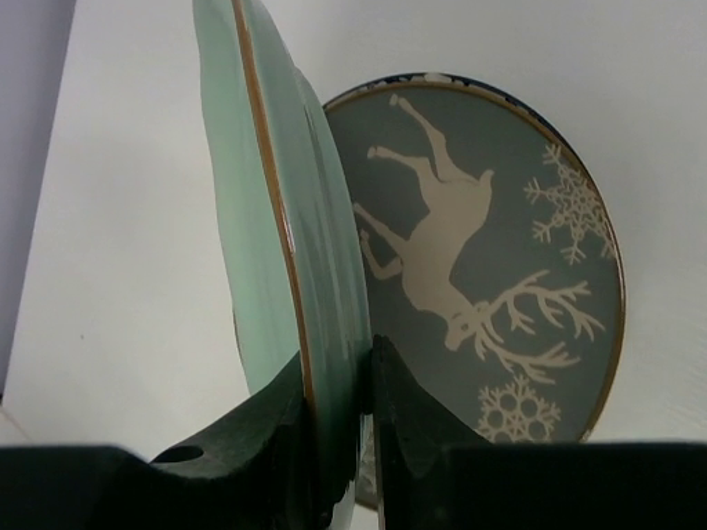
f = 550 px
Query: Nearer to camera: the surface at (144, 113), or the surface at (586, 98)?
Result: surface at (586, 98)
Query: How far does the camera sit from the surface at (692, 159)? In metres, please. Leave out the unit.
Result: 0.216
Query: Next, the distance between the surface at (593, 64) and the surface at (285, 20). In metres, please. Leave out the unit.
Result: 0.190
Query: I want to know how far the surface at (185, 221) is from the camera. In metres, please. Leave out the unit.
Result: 0.391
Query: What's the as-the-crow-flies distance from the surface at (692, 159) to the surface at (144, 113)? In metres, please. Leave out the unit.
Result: 0.364
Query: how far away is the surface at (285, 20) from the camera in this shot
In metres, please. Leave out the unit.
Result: 0.340
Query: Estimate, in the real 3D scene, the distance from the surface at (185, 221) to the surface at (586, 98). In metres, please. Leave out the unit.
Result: 0.272
